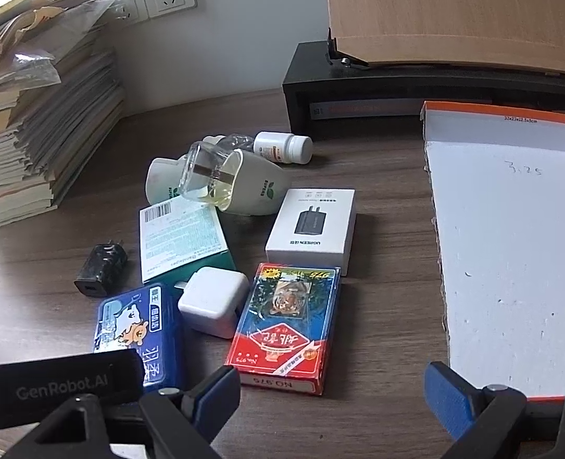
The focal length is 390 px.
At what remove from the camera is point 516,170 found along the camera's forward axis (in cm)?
32.7

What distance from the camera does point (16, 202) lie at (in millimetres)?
429

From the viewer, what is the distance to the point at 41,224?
42.3 centimetres

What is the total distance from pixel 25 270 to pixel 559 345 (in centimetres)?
49.1

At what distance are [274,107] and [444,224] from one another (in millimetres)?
328

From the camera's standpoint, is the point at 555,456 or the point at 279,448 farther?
the point at 279,448

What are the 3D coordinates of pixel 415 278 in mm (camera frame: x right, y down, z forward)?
(92, 33, 256)

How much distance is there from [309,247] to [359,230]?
6.0cm

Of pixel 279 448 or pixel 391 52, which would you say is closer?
pixel 279 448

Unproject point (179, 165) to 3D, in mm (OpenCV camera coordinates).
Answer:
(-95, -60, 344)

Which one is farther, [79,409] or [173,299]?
[173,299]

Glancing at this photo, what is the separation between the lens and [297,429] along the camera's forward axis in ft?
0.62

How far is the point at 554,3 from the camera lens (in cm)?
33.0

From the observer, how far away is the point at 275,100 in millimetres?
551

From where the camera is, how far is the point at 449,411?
0.09 meters

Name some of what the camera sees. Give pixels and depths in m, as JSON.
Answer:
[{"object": "oil diffuser", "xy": [220, 180], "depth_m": 0.300}]

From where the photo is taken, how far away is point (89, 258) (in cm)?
31.1

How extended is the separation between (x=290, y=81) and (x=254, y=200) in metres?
0.15
